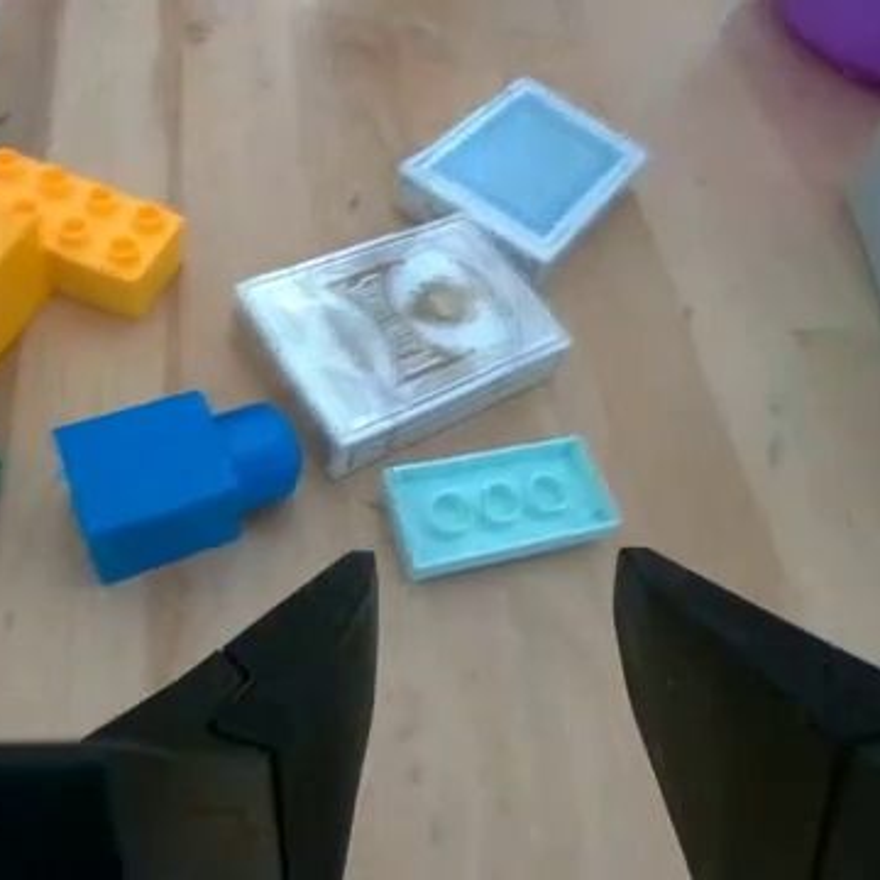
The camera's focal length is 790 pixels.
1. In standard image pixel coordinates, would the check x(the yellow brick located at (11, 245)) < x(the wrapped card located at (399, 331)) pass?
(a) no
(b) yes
(b)
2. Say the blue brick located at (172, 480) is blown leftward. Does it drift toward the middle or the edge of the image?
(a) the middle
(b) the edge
(b)
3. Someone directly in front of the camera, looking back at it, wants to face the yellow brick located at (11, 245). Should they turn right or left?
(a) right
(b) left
(a)
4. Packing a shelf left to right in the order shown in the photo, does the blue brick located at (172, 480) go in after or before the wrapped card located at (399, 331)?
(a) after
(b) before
(b)
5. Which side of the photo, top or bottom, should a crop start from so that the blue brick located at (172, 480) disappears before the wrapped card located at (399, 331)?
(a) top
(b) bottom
(b)
